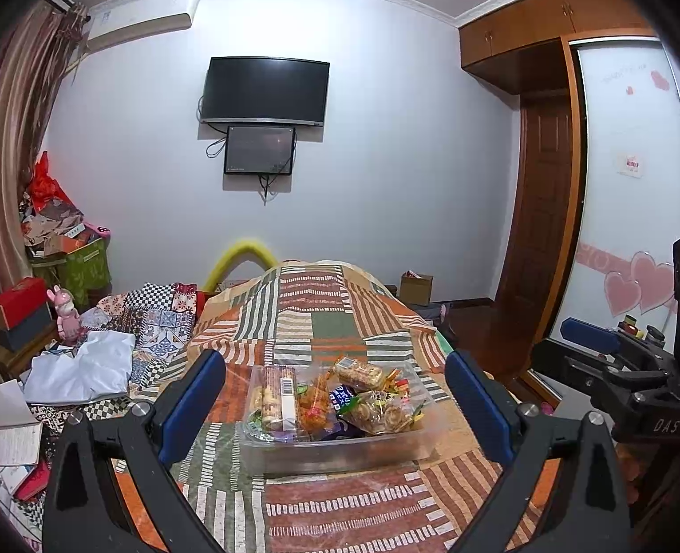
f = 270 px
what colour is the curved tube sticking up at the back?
yellow

What depth does the camera see the spot at (176, 105) at? (Unit: m)
From the lens, the spot at (176, 105) is about 1.18 m away.

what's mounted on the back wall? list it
two dark screens and an air conditioner

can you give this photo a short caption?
snacks in a clear bin on a patterned cover

Tell me if the point seen at (278, 399) is farther away than the point seen at (545, 236). (Y/N)
N

What distance is the spot at (468, 372) from the camera at? (Unit: m)
The spot at (468, 372) sits 0.09 m from the camera.

